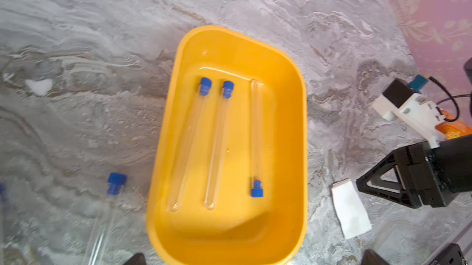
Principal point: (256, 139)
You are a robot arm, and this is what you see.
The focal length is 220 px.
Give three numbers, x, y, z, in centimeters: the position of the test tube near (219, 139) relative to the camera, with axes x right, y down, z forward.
-4.6, 0.1, 28.5

